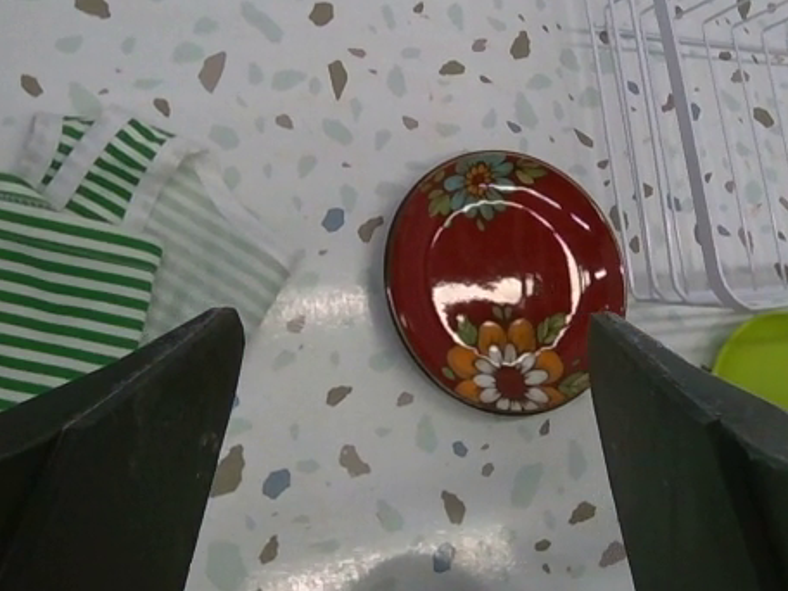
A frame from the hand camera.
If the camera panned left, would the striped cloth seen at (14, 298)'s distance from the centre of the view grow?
no
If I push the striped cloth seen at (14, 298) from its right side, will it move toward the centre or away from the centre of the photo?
away from the centre
